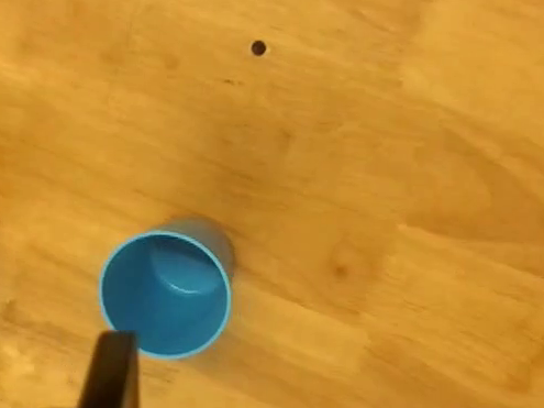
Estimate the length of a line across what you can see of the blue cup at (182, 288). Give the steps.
True size ≈ 8.8 cm
Opposite edges: (99, 288), (230, 288)
Size in pixels = 230 − 99 = 131 px
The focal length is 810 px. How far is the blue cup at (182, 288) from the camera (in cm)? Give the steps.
Depth = focal length × true size / size in pixels = 810 × 8.8 / 131 = 54.4 cm
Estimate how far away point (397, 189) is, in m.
0.506
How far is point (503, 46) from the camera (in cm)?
47.2
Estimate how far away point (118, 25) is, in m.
0.508
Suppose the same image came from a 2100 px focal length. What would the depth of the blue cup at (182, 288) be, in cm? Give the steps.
Depth = focal length × true size / size in pixels = 2100 × 8.8 / 131 = 141.1 cm
